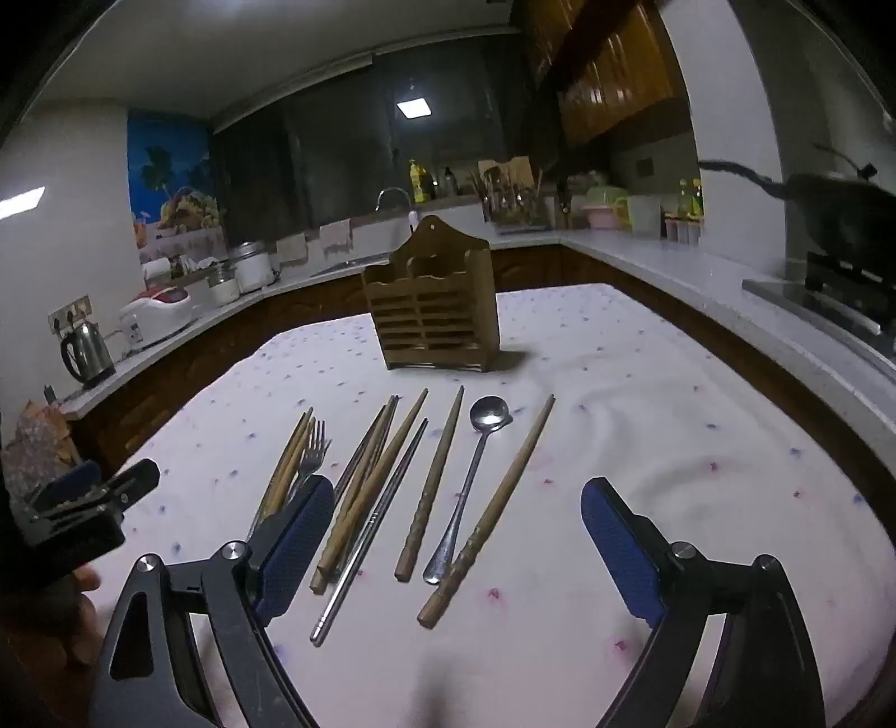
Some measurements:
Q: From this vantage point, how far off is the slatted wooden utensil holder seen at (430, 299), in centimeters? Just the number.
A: 38.1
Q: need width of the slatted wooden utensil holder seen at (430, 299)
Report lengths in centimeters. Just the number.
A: 15.6
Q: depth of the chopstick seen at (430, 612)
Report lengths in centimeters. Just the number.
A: 14.9
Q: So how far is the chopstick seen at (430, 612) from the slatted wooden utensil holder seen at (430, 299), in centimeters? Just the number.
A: 31.5
